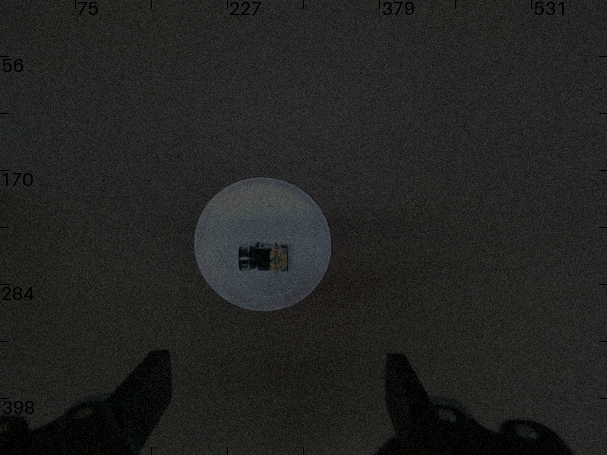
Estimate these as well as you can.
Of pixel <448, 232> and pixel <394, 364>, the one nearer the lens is pixel <394, 364>.
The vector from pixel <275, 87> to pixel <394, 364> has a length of forty-two centimetres.
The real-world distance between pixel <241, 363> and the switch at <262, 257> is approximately eighteen centimetres.
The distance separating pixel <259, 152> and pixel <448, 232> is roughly twenty-nine centimetres.
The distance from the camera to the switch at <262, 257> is forty-nine centimetres.
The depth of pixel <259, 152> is forty-nine centimetres.
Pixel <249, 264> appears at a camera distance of forty-nine centimetres.
